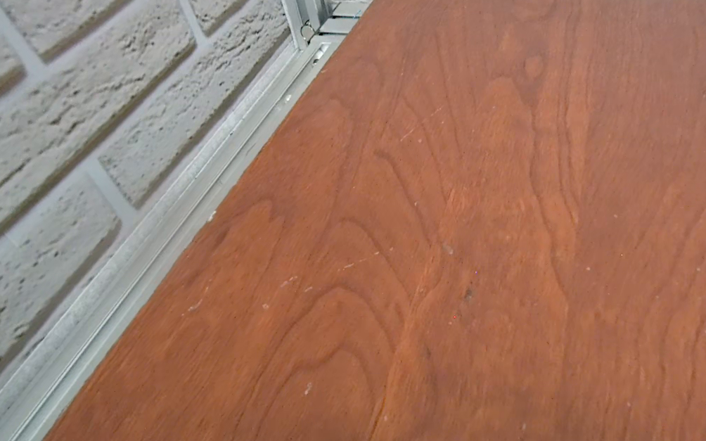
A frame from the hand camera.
**Question:** Which is the far one, the point at <282, 173> or the point at <553, 13>?
1: the point at <282, 173> 2: the point at <553, 13>
**Answer:** 2

**Question:** Give me the range from the camera to the point at <377, 117>.
1: 130.1 centimetres 2: 62.5 centimetres 3: 30.0 centimetres 4: 14.4 centimetres
**Answer:** 3

**Question:** More than 40 centimetres between the camera and the point at <316, 402>?
1: No 2: Yes
**Answer:** 1

**Question:** Can you estimate how far the point at <282, 173> is from the point at <316, 402>?
1: 65.6 centimetres 2: 30.0 centimetres 3: 13.7 centimetres
**Answer:** 3

**Question:** The point at <415, 122> and the point at <157, 44>: how much farther off is the second one?
1: 16.8 centimetres 2: 32.1 centimetres 3: 8.8 centimetres 4: 4.6 centimetres
**Answer:** 4

**Question:** From where this photo was taken, how far away is the point at <485, 4>?
1: 77.7 centimetres 2: 17.8 centimetres 3: 37.1 centimetres 4: 8.5 centimetres
**Answer:** 3

